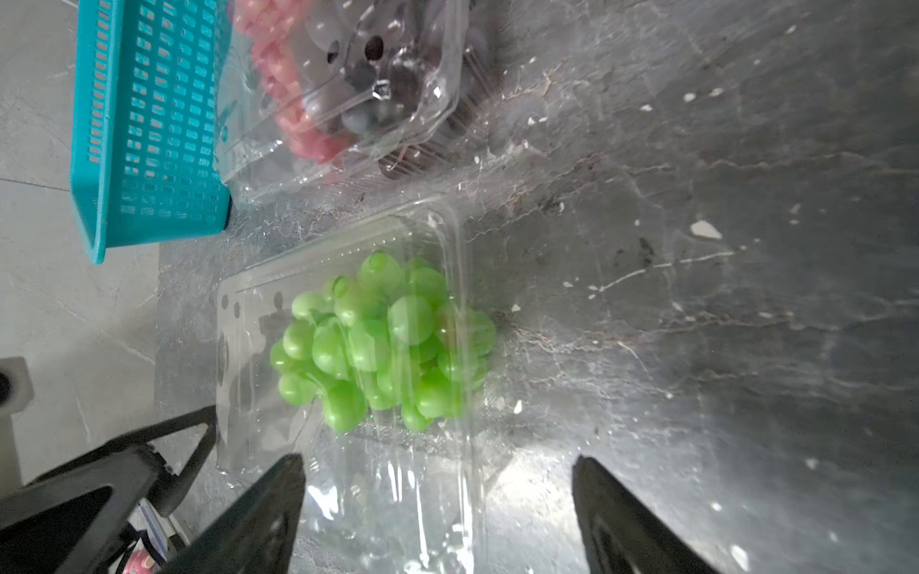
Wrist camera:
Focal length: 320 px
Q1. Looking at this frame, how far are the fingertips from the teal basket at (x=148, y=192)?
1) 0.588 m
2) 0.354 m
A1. 2

